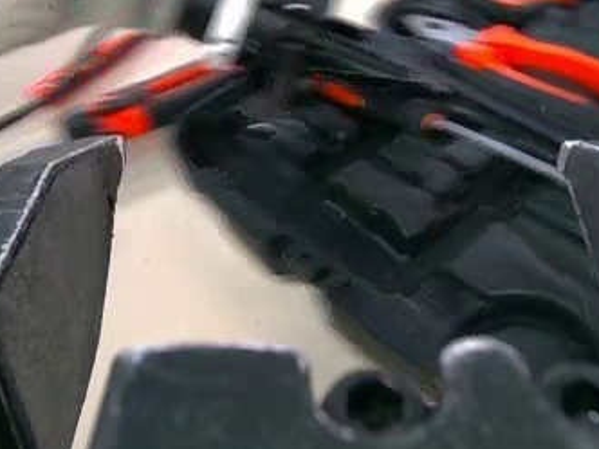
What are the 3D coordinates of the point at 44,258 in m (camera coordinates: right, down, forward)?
(-0.025, 0.003, 0.071)

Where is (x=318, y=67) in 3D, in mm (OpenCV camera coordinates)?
(10, -80, 354)

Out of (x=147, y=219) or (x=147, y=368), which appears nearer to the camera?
(x=147, y=368)

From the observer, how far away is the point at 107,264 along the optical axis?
9.4cm

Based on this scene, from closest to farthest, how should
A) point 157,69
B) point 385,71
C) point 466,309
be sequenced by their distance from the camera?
point 466,309 < point 385,71 < point 157,69

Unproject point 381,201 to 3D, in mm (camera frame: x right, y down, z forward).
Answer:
(38, -11, 325)

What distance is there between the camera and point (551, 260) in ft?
0.95

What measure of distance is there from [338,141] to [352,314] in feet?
0.36

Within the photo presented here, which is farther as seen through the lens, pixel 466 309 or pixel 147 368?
pixel 466 309

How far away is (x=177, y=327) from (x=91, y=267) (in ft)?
0.75

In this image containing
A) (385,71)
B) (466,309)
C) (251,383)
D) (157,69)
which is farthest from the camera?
(157,69)

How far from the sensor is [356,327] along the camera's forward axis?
27.8cm

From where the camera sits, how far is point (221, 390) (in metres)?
0.05

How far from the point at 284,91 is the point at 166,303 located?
0.12 metres

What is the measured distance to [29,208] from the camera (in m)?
0.07

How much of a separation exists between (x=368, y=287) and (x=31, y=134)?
0.768 feet

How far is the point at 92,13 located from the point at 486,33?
21.1 centimetres

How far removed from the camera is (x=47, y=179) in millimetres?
76

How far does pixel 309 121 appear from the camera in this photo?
1.205 ft

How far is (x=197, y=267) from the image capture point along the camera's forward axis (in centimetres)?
33.2

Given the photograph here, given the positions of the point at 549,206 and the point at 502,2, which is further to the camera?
the point at 502,2

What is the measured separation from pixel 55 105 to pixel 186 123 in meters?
0.11

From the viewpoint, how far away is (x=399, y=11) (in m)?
0.43
